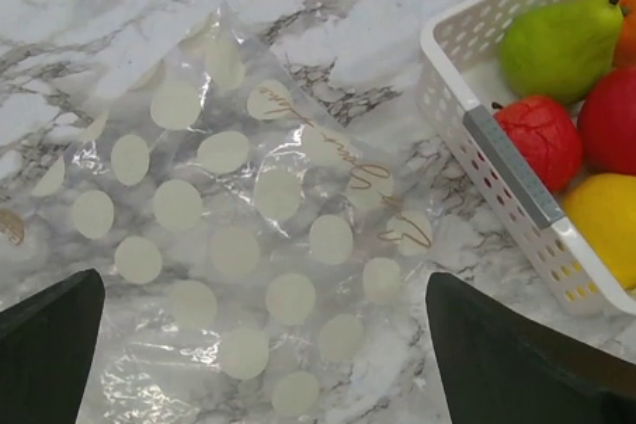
Placing a thin print of this photo face up on a lightbox and looking down, which side would the green fruit at <556, 49> appear on: right or left? right
For someone standing behind the camera and looking the same way, is the white slotted basket at <462, 84> to their left or right? right
